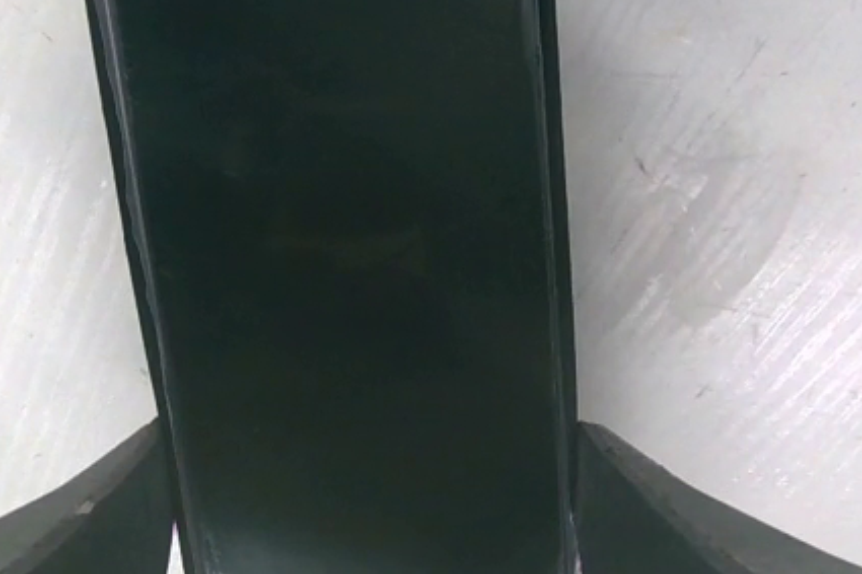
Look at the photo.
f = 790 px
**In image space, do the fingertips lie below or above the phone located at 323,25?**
below

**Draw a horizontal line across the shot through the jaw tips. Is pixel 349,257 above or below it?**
above

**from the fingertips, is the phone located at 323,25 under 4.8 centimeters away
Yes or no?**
no

